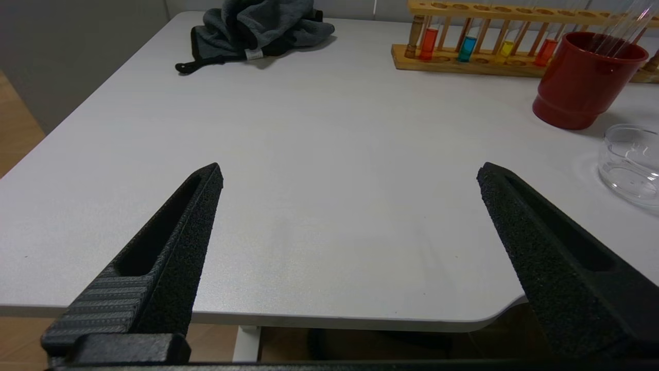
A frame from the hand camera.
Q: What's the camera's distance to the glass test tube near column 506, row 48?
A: 508 millimetres
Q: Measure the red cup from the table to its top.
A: 82 millimetres
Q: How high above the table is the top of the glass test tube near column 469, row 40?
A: 50 millimetres
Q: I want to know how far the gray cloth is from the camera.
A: 485 millimetres
